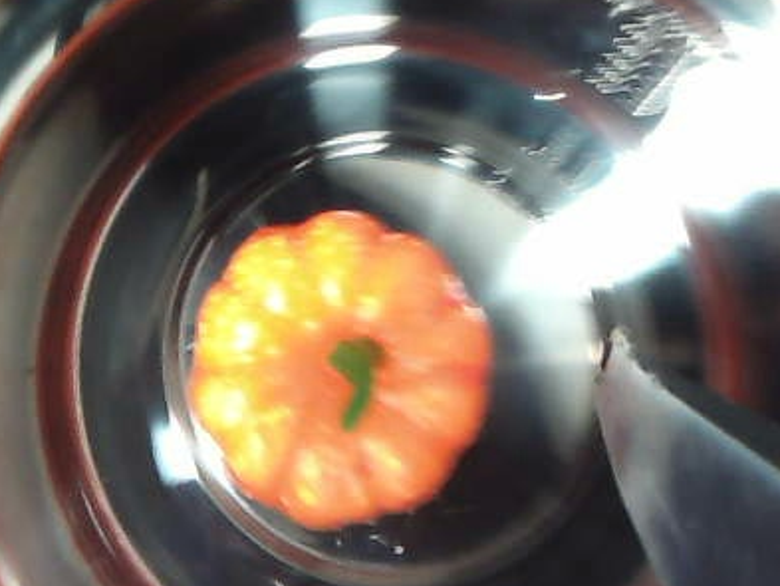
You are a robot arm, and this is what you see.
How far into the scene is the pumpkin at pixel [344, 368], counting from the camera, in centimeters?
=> 20.2 cm
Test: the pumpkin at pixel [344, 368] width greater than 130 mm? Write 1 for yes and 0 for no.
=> 0
